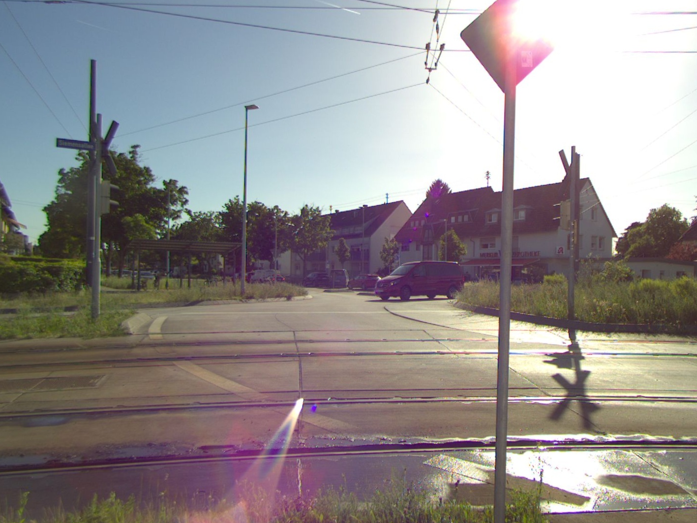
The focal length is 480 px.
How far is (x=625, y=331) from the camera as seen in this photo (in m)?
10.4

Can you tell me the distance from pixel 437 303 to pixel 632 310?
6.31 m

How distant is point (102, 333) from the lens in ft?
33.0

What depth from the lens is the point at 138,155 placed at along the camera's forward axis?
45357 millimetres

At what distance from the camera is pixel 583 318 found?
37.7ft

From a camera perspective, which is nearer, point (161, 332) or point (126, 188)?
point (161, 332)

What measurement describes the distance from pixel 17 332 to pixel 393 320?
7817mm

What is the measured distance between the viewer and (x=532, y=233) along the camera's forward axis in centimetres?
4605

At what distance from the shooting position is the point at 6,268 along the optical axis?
67.5 ft

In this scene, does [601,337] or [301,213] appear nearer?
[601,337]

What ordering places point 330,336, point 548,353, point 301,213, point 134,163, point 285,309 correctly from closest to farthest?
point 548,353, point 330,336, point 285,309, point 134,163, point 301,213

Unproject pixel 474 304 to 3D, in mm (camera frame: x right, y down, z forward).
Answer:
(3957, 1274, 14792)

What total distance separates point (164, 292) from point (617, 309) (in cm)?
1738

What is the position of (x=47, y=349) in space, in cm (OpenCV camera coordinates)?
(-487, 138, 837)

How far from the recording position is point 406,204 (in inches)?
2926

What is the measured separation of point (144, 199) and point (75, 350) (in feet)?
129

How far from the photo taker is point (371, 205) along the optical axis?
3125 inches

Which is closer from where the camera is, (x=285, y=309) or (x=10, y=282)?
(x=285, y=309)

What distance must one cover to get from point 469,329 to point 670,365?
4398 millimetres

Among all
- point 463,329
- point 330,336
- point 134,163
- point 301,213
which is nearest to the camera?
point 330,336

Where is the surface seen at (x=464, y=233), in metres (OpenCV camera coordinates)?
(13.24, -3.04, 54.40)

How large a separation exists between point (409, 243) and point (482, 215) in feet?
40.6

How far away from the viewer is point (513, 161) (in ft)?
8.26
